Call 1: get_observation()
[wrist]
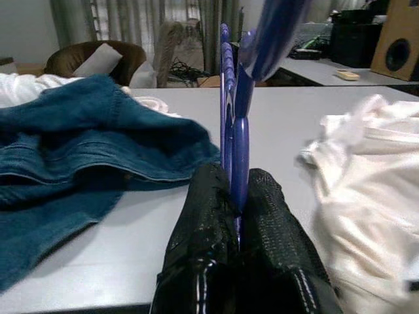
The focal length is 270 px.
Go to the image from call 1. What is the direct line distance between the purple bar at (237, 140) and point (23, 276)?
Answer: 25.0 cm
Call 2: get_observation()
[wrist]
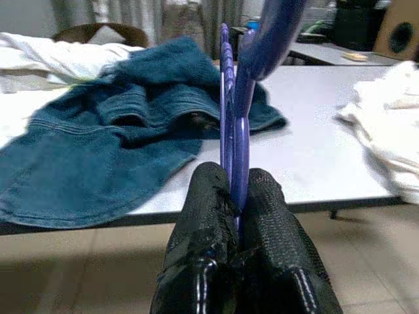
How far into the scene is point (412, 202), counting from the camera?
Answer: 27.6 cm
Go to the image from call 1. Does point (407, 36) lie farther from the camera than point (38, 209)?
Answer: yes
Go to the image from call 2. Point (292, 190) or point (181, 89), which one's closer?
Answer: point (292, 190)
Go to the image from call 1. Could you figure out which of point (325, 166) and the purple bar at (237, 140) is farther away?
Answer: point (325, 166)
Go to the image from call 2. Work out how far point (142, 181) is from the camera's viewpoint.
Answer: 28.4 cm
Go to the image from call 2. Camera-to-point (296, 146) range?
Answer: 38.4 cm
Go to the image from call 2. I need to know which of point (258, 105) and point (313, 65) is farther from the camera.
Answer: point (313, 65)
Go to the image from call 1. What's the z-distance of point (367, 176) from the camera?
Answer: 29.8 cm
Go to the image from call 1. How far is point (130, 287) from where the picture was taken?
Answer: 22.0 cm
